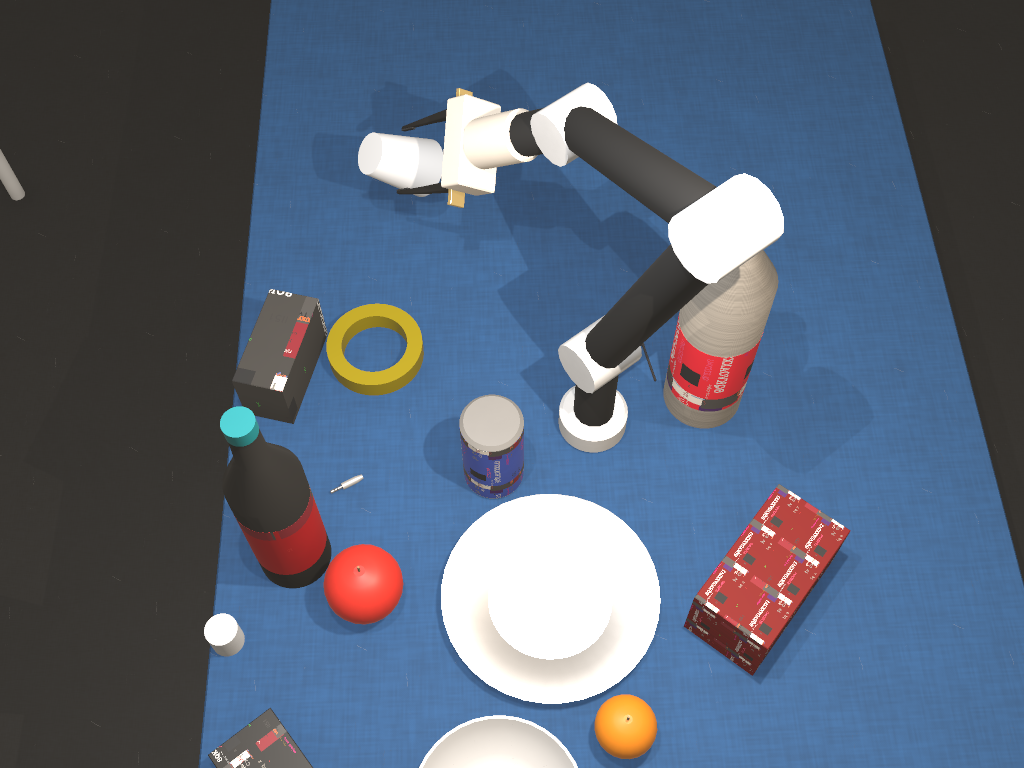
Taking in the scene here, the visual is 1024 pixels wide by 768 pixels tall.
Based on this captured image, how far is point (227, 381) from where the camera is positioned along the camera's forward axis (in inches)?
84.21

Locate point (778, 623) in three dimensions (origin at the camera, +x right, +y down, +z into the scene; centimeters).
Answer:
(25.5, 22.9, 113.4)

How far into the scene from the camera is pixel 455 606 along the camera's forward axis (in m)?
1.22

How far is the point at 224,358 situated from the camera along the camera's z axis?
2.16 m

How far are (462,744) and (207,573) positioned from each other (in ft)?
3.06

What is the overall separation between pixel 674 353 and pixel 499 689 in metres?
0.39

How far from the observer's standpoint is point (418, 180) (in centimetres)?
136.8

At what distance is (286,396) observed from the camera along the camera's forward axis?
129.9 cm

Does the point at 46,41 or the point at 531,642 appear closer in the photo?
the point at 531,642

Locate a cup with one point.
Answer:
(401, 160)

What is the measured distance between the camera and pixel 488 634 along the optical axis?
121.4 cm

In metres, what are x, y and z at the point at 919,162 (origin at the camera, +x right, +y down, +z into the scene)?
(0.817, -0.444, 2.382)

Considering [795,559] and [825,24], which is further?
[825,24]

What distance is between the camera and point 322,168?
60.33 inches

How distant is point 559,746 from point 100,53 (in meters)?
2.00

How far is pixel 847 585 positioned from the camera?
1246 millimetres

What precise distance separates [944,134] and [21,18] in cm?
198.6

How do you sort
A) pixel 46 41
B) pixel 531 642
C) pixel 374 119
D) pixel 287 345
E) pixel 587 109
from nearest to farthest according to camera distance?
1. pixel 587 109
2. pixel 531 642
3. pixel 287 345
4. pixel 374 119
5. pixel 46 41
